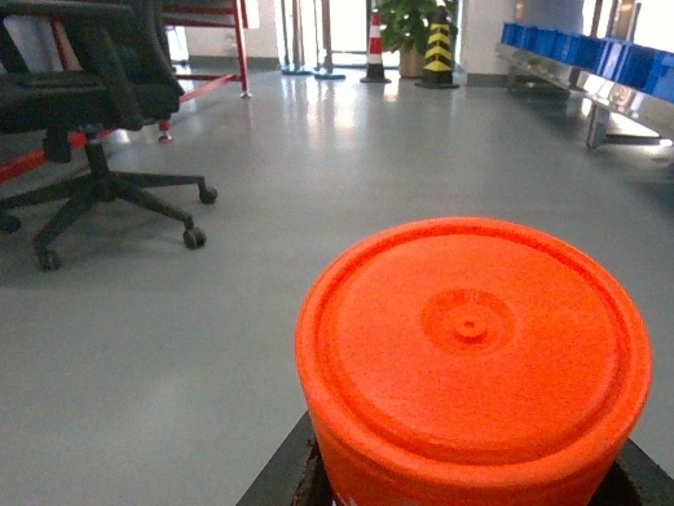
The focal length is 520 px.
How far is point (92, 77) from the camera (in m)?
1.416
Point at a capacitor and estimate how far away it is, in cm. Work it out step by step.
Pixel: (474, 365)
Edge pixels: (309, 413), (641, 413)
Apparent span = 641 - 309 = 332 px
Actual span: about 4.0 cm
Distance from the camera = focal length * actual span / apparent span = 520 * 4.0 / 332 = 6.3 cm
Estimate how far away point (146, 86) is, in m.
1.362
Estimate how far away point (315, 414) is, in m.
0.064
